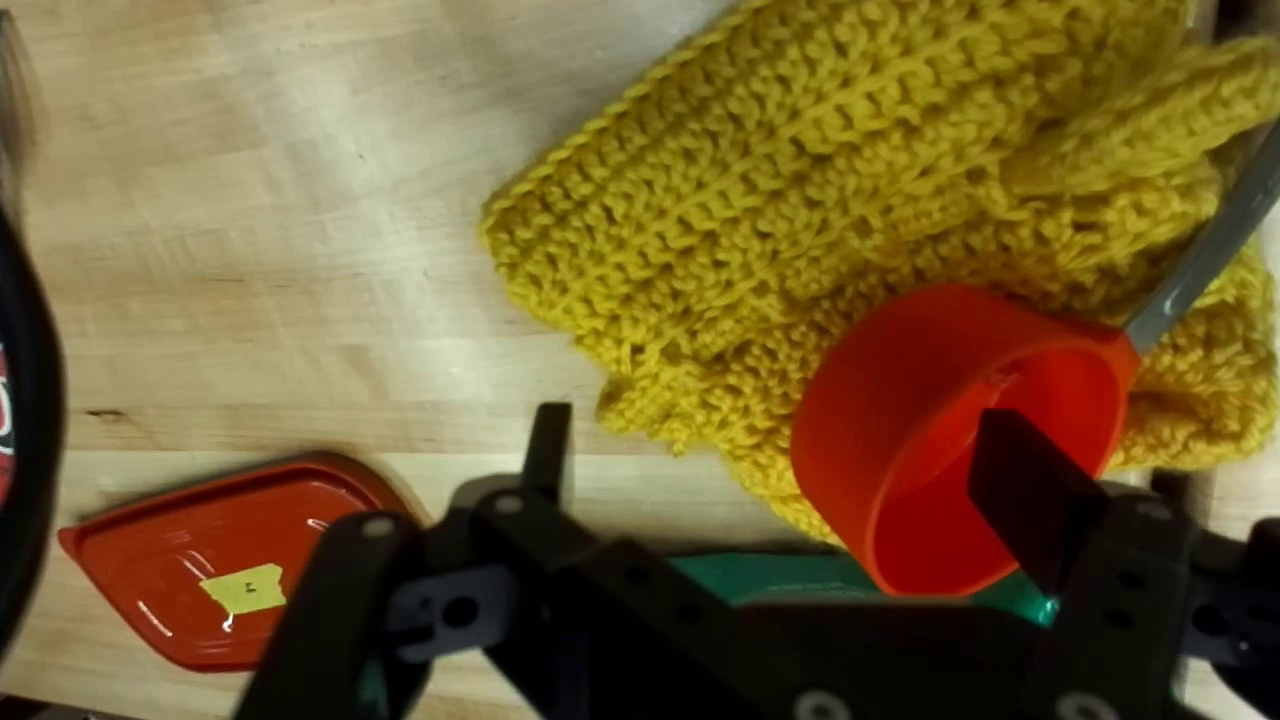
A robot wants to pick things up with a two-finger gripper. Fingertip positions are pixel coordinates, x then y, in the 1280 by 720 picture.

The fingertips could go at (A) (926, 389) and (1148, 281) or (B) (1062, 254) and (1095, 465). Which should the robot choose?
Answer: B

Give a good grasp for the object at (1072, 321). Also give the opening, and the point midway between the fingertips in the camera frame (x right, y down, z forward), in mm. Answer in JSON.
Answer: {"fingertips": [[886, 246], [1027, 410]], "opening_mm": 55, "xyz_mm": [71, -7, 164]}

